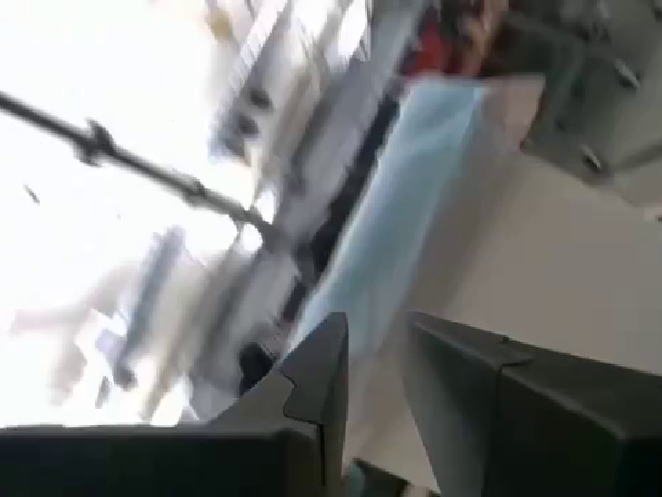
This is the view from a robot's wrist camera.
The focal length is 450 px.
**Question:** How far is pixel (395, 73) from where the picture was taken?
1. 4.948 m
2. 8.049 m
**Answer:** 1. 4.948 m

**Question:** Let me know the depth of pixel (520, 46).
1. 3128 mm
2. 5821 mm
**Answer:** 1. 3128 mm

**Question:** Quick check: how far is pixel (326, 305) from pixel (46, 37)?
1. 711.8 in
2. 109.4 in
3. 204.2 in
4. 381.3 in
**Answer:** 2. 109.4 in

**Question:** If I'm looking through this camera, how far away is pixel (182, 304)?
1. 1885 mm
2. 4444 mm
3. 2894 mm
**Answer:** 2. 4444 mm

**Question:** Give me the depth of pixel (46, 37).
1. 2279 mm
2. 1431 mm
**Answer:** 1. 2279 mm

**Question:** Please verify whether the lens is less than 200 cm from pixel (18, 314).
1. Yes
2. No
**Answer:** 2. No

